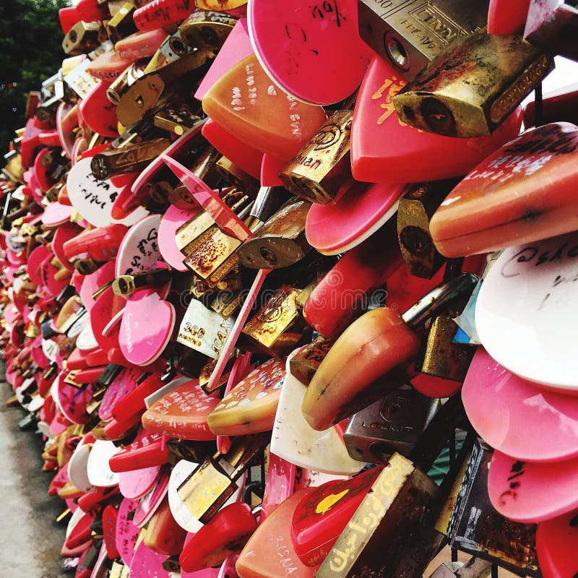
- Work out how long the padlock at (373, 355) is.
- I'd guess 73 mm.
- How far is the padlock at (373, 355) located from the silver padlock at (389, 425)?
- approx 51 mm
